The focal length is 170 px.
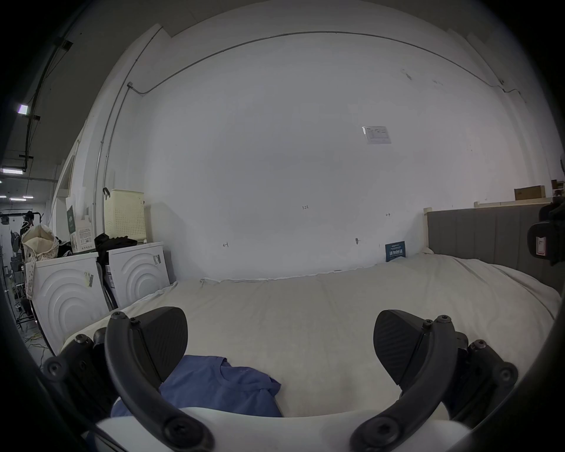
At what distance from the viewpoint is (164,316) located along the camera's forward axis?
6.1 centimetres

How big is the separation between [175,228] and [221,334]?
120.8cm

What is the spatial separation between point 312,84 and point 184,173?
1398 mm

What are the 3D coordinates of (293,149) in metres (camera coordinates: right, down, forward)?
(0.079, -0.577, 1.162)

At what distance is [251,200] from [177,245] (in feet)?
2.73

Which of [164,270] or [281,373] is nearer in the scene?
[281,373]

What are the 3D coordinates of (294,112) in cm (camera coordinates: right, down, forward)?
(9.0, -91.8, 114.9)

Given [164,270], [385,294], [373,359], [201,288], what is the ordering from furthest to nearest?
[164,270] > [201,288] > [385,294] > [373,359]

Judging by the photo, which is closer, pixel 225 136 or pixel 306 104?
pixel 306 104

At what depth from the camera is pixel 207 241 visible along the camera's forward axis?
128.6cm

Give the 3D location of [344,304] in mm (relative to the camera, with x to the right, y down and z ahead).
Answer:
(245, 312, 597)

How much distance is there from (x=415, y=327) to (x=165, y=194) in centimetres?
180.2

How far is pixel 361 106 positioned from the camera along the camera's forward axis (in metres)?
1.07

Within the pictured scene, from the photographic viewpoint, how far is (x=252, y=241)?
4.023 feet

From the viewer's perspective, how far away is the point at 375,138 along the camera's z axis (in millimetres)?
1069

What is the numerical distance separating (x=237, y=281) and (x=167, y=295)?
1.570 ft

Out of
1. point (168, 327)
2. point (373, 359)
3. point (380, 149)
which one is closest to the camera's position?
point (168, 327)

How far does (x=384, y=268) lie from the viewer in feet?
2.92

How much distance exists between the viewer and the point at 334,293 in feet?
2.35

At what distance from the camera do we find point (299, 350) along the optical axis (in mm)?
383

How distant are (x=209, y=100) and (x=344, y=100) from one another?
128.6 cm

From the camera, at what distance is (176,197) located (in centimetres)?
132.8
